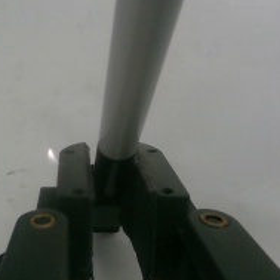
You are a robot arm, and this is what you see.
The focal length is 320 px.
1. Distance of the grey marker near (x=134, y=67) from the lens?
about 6.6cm
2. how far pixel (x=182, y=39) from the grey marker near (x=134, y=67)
about 8.8cm
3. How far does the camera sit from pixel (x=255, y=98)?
about 13.1cm
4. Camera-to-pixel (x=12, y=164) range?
about 13.3cm
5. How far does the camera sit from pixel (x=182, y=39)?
about 14.7cm
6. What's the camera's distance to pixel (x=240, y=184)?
about 11.8cm
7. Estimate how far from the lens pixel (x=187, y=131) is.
about 12.9cm
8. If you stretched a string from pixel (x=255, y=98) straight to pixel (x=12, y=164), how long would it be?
about 10.1cm
